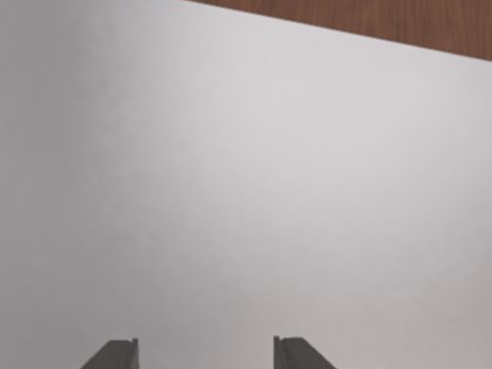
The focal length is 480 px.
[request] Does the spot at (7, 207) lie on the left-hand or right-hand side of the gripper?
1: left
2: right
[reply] 1
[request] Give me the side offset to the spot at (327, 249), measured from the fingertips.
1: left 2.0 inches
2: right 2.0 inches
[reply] 2
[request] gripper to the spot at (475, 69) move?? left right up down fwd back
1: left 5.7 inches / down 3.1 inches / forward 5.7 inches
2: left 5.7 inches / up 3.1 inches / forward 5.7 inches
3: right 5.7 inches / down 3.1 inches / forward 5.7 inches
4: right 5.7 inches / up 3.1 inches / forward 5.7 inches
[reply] 4
